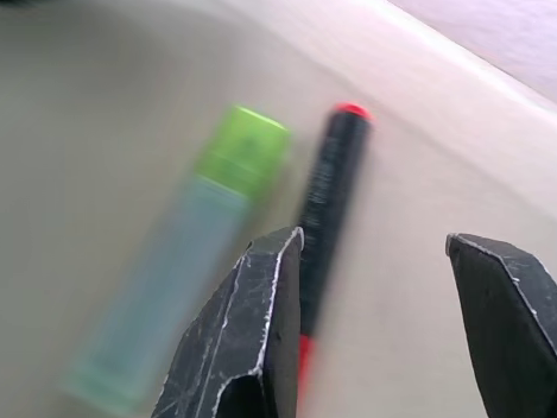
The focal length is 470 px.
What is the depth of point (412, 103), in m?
0.211
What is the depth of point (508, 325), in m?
0.071
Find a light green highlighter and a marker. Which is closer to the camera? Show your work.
Light green highlighter: pixel (122, 360), depth ≈ 14.8 cm
Marker: pixel (341, 149), depth ≈ 18.5 cm
Comparison: 14.8 < 18.5
Answer: light green highlighter
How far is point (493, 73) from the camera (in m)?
0.227
